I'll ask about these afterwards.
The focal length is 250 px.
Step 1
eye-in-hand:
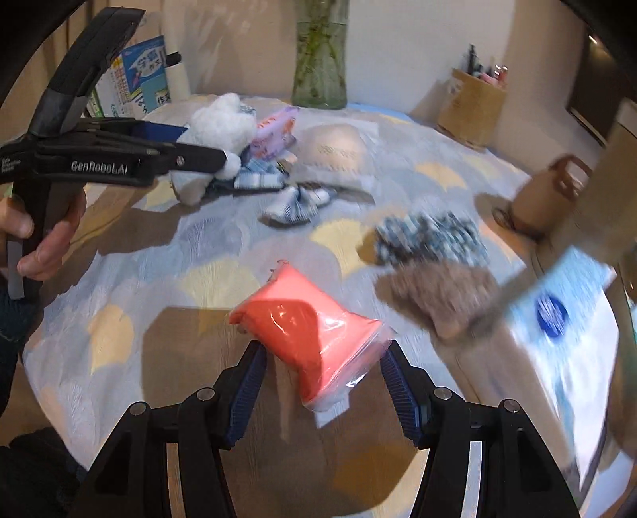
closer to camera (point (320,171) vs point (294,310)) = point (294,310)
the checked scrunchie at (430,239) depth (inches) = 4.8
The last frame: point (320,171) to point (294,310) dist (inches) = 4.3
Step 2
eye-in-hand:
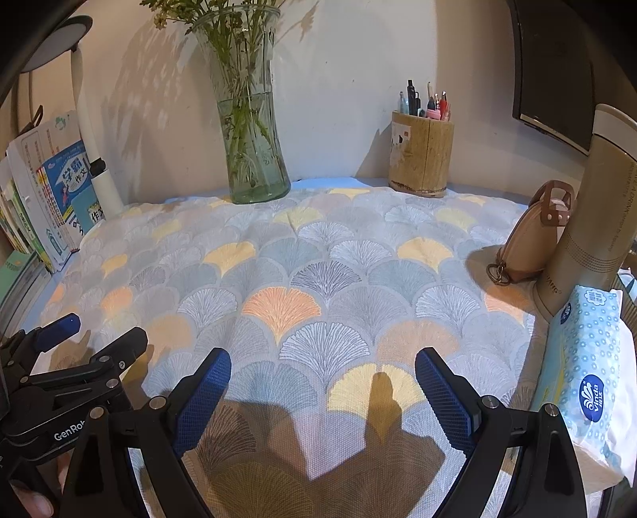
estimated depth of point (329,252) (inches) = 8.9
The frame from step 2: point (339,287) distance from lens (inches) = 7.7
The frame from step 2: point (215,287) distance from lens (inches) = 8.0
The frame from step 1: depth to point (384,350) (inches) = 4.4
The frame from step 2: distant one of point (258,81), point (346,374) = point (258,81)
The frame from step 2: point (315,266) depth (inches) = 8.5
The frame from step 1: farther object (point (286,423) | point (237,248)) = point (237,248)
